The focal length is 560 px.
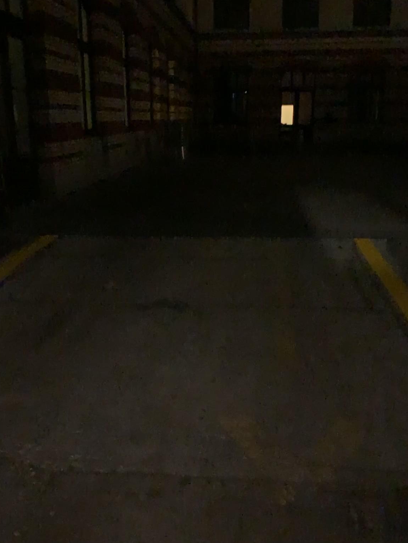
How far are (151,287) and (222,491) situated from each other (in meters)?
2.27

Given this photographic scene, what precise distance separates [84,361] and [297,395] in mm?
1212

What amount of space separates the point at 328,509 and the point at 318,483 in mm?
142

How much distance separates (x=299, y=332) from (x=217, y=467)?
140cm

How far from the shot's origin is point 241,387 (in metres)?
2.94

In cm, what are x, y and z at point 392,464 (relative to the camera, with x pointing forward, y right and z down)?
(235, 78, 80)

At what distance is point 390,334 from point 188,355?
1.26 metres

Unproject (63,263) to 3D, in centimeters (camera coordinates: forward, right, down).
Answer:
(485, -121, -7)

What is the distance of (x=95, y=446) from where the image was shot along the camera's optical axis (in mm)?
2493

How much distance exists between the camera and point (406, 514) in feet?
6.85

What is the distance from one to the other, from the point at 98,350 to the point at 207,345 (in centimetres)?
65

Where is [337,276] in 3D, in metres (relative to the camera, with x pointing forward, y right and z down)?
(4.49, 1.06, 0.04)

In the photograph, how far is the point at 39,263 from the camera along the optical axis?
15.9 ft

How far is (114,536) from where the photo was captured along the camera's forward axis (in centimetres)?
201

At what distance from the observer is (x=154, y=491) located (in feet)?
7.30

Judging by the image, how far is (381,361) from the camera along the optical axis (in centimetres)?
318

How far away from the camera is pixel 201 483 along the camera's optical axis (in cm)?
226

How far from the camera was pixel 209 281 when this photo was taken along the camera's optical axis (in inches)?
174
